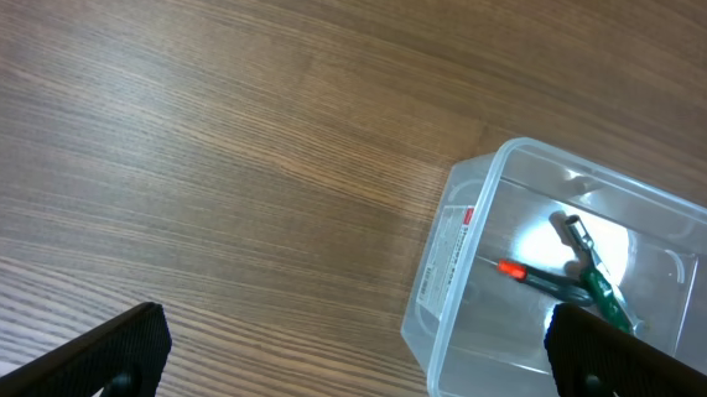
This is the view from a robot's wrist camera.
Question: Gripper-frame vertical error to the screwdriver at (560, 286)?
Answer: 17.9 cm down

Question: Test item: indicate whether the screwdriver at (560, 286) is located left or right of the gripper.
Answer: right

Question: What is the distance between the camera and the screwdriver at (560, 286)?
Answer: 37.2 cm

